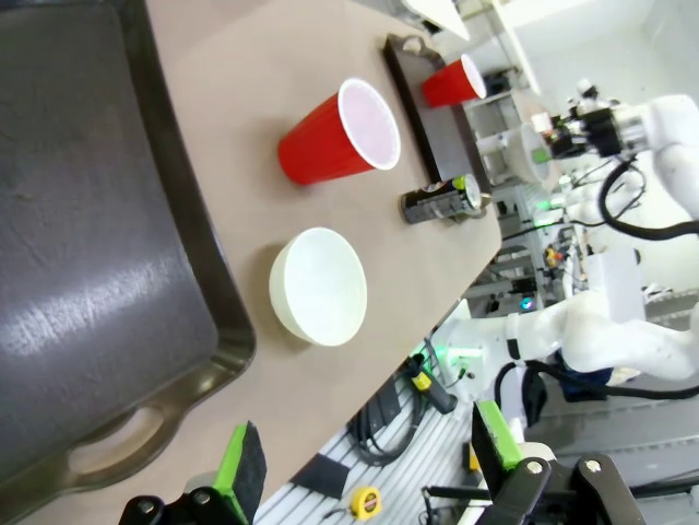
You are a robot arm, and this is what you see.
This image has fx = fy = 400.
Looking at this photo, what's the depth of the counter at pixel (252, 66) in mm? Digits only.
402
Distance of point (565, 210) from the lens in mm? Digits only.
2347
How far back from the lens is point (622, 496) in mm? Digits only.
66
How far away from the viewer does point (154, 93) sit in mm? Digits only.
286
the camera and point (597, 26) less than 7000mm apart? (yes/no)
yes
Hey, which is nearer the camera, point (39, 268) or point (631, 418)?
point (39, 268)
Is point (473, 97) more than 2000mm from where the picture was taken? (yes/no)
no
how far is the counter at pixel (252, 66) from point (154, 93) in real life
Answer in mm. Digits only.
152
